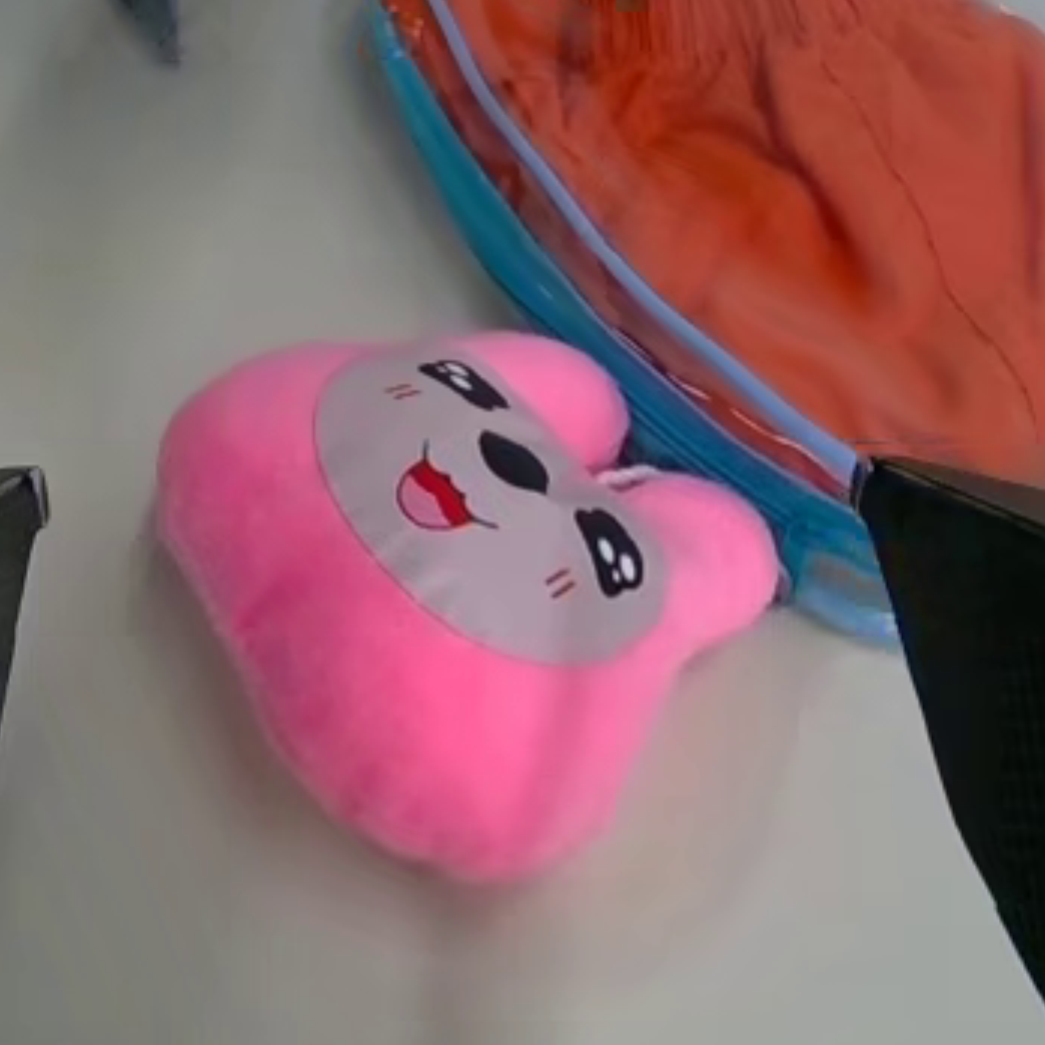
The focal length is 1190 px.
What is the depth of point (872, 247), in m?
0.250
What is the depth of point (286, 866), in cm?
18.5
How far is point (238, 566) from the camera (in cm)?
17.6
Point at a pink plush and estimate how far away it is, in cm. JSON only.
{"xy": [460, 620], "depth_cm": 16.3}
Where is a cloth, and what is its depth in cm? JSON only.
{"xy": [968, 253], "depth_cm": 25.1}
